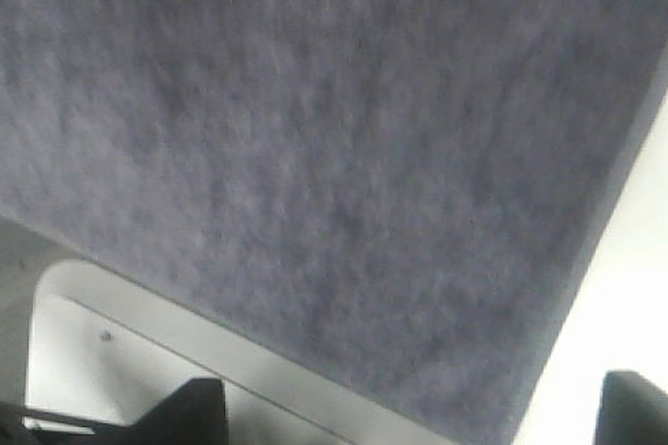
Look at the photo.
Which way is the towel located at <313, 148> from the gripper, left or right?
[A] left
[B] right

[A] left

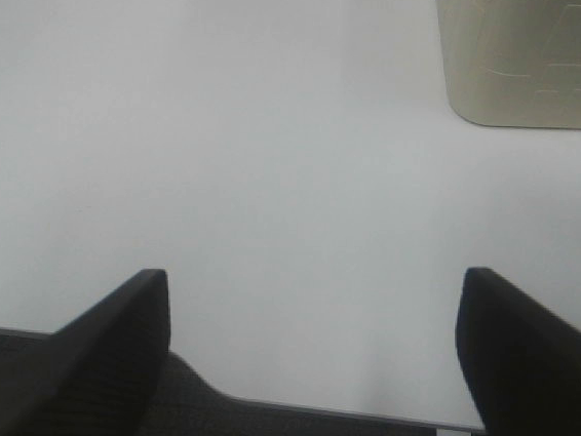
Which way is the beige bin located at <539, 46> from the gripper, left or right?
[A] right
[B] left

[A] right

